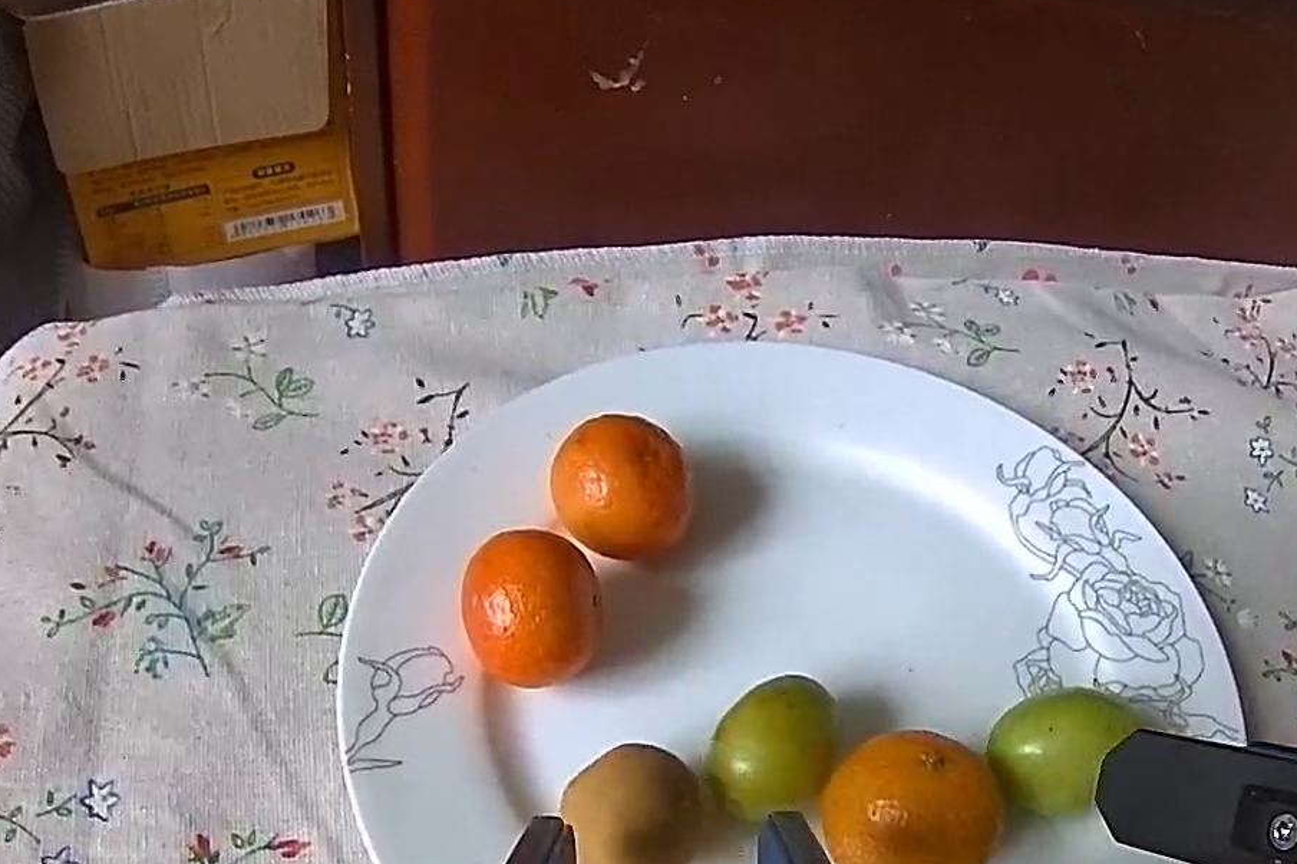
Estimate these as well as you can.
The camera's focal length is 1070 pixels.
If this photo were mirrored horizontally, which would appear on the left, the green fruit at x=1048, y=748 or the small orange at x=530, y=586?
The green fruit.
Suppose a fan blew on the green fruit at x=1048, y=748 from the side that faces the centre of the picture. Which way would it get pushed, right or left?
Right.
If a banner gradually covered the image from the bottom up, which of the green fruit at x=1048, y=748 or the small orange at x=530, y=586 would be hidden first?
The green fruit.
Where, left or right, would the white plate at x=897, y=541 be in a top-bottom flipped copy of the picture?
Right.
